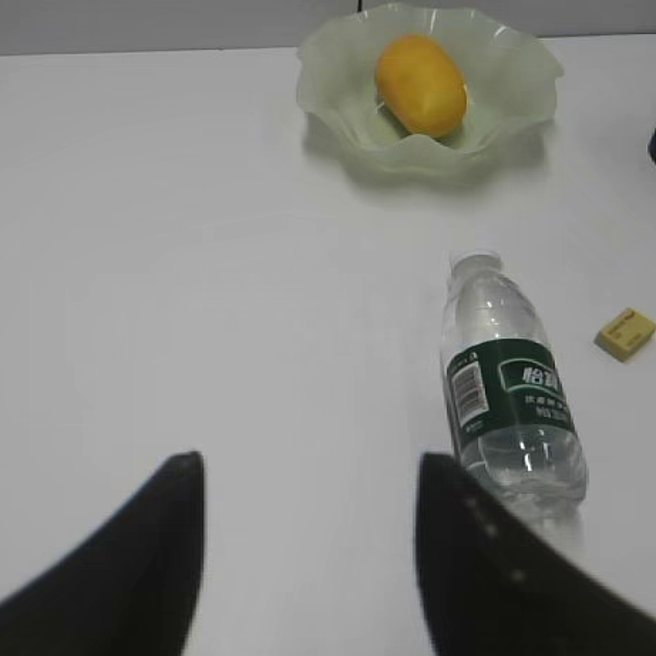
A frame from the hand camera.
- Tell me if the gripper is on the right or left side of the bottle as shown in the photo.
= left
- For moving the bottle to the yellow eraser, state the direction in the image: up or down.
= up
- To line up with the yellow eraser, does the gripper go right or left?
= right
